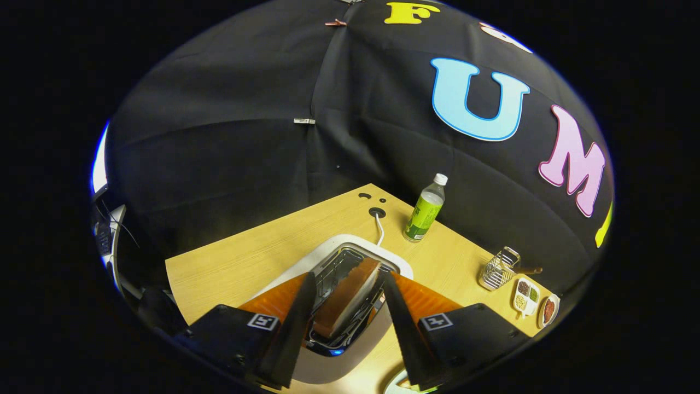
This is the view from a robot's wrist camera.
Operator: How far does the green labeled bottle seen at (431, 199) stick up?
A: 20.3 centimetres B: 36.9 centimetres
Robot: A: 20.3 centimetres
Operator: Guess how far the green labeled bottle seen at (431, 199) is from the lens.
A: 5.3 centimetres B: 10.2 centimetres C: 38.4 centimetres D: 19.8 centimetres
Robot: C: 38.4 centimetres
